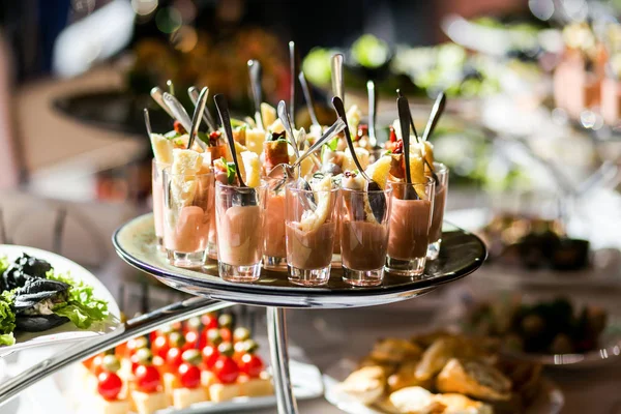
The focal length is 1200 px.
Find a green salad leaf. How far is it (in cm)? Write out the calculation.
Location: (80, 302)
Opposite edges: (50, 271), (97, 321)
Size in pixels = sqrt((97 - 50)^2 + (321 - 271)^2) = 69 px
Real size ≈ 5.4 cm
Depth = focal length * real size / size in pixels = 1200 * 5.4 / 69 = 93.9 cm
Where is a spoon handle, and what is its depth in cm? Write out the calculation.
Location: (228, 131)
Opposite edges: (218, 93), (242, 186)
Size in pixels = sqrt((242 - 218)^2 + (186 - 93)^2) = 96 px
Real size ≈ 7.3 cm
Depth = focal length * real size / size in pixels = 1200 * 7.3 / 96 = 91.2 cm
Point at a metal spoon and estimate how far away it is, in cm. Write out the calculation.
Location: (371, 183)
Opposite edges: (333, 97), (383, 218)
Size in pixels = sqrt((383 - 333)^2 + (218 - 97)^2) = 131 px
Real size ≈ 10.0 cm
Depth = focal length * real size / size in pixels = 1200 * 10.0 / 131 = 91.6 cm
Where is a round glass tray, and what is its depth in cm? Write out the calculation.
Location: (286, 292)
Opposite edges: (118, 252), (478, 267)
Size in pixels = sqrt((478 - 118)^2 + (267 - 252)^2) = 360 px
Real size ≈ 27.5 cm
Depth = focal length * real size / size in pixels = 1200 * 27.5 / 360 = 91.7 cm
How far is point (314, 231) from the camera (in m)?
0.913
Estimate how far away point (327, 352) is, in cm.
134.8
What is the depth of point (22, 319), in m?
0.905
